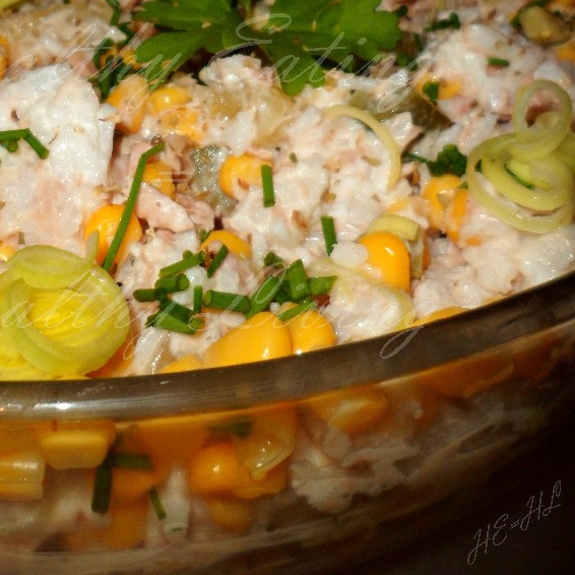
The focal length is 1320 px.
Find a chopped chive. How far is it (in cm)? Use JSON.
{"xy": [129, 205], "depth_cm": 21.0}
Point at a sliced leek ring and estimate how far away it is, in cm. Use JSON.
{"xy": [43, 318], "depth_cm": 19.2}
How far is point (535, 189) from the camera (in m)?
0.216
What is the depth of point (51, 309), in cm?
19.3
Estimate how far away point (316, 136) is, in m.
0.228
